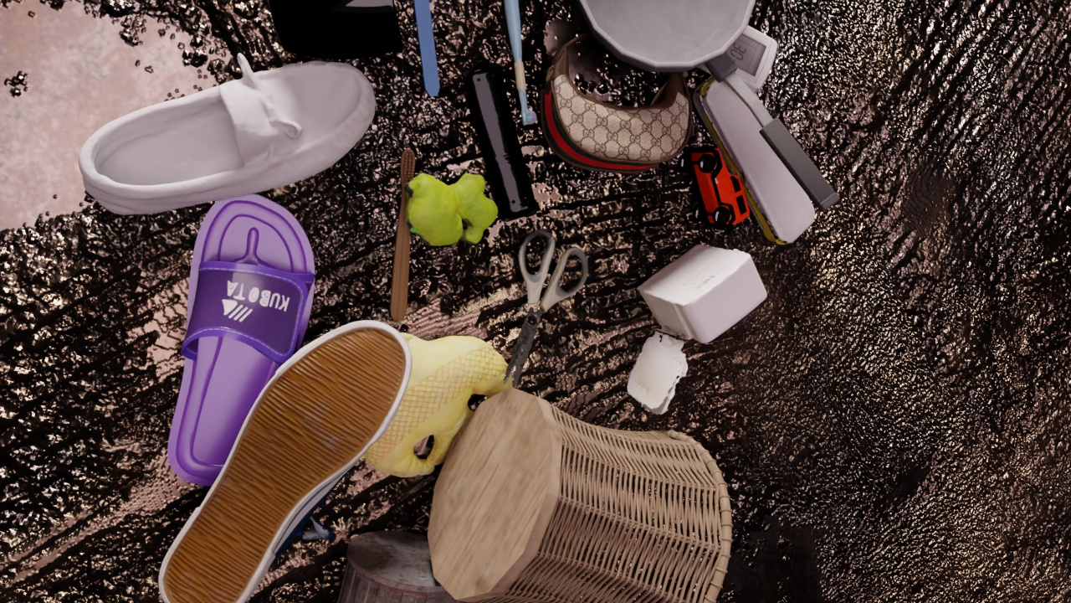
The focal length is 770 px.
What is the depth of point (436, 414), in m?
0.722
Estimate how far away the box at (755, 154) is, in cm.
85.6
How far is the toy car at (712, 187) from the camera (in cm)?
83.2
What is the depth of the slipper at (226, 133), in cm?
64.4
